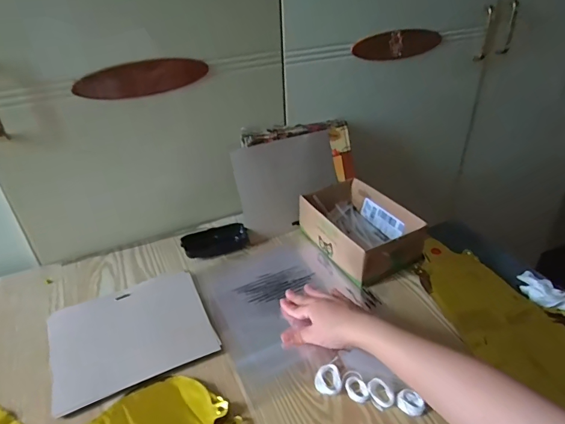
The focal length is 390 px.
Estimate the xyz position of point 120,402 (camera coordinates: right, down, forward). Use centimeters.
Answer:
(-18.5, 21.7, 44.6)

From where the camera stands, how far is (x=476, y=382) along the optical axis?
326mm

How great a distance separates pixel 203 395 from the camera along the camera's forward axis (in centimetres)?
43.9

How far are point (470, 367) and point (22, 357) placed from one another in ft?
1.74

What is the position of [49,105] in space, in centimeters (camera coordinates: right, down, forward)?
(-33.0, -15.1, 55.3)

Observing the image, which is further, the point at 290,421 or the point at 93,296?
the point at 93,296

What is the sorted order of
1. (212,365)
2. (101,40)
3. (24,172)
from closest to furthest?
(212,365) < (24,172) < (101,40)

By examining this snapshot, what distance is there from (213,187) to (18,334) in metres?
0.39

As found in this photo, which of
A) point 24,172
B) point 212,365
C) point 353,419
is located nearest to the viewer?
point 353,419

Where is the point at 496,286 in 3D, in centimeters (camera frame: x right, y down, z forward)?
(31.2, 10.9, 57.0)

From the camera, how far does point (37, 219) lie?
63.0 centimetres

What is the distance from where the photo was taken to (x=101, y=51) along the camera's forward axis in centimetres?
107.5

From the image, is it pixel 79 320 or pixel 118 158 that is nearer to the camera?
pixel 79 320

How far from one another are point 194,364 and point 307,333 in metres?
0.14

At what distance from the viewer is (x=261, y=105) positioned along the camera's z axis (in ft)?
2.43

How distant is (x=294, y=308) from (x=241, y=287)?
0.310ft

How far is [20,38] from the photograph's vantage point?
38.72 inches

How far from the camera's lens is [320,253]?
0.67 metres

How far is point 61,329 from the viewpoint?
54.3 centimetres

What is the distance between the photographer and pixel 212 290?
1.918ft

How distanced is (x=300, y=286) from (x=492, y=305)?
26.8 cm

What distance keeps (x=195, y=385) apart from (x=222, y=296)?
0.14 metres

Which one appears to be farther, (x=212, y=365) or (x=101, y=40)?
(x=101, y=40)
